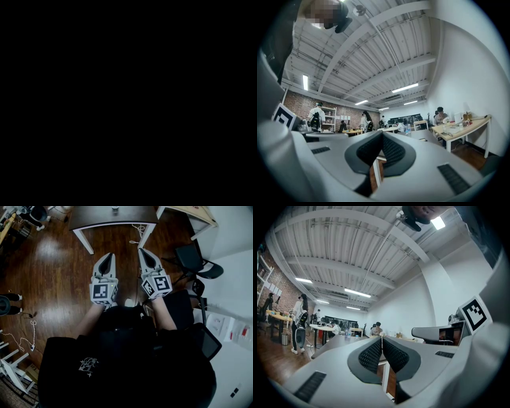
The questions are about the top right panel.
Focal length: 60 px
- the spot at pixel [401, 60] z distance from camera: 6.2 ft
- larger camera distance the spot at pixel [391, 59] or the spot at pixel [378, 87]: the spot at pixel [378, 87]
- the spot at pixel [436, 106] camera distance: 9.3 ft
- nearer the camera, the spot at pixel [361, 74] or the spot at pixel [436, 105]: the spot at pixel [361, 74]
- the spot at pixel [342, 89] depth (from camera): 10.5 ft
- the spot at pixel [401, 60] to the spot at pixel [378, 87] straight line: 6.6 ft
